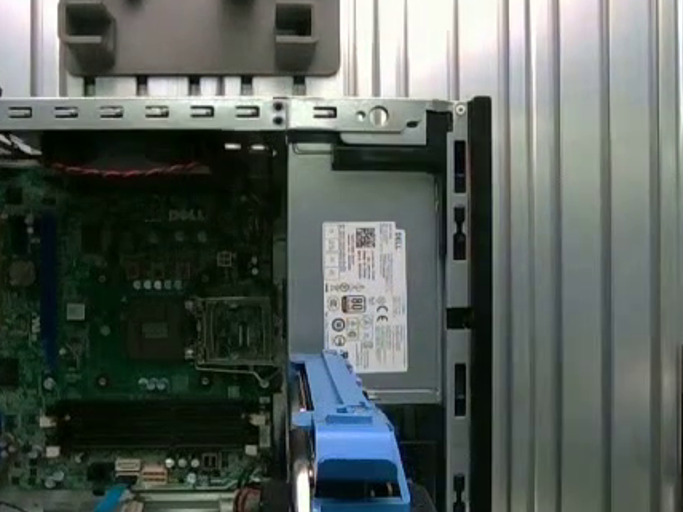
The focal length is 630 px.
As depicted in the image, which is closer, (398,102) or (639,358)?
(398,102)

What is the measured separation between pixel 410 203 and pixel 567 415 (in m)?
0.27

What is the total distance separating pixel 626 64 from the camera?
50.8 centimetres

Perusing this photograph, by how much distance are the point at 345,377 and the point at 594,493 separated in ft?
1.23

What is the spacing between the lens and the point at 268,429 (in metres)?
0.46

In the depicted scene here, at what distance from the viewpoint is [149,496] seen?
45.6 centimetres

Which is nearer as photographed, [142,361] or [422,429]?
[422,429]

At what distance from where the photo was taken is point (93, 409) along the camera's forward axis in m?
0.44

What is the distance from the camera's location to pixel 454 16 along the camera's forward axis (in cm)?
49.7

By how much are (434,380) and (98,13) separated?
0.34 m

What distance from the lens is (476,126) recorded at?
32.0cm

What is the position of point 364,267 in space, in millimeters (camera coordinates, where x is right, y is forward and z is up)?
(11, 327, -6)

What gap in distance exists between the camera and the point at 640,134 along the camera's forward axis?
0.51 meters

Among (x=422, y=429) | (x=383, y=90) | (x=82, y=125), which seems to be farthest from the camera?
(x=383, y=90)

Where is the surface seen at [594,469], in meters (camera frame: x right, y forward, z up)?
(0.197, 0.500, -0.167)

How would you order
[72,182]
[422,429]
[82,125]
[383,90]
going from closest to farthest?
1. [82,125]
2. [422,429]
3. [72,182]
4. [383,90]

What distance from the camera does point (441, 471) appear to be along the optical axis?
1.059 ft

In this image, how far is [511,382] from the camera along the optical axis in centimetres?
49.6

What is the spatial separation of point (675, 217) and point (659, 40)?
0.14 meters

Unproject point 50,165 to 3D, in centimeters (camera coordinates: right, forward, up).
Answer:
(-14.8, 31.2, 4.6)

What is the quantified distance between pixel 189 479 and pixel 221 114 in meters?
0.28

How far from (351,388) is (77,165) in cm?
19.8

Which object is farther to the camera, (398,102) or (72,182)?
(72,182)
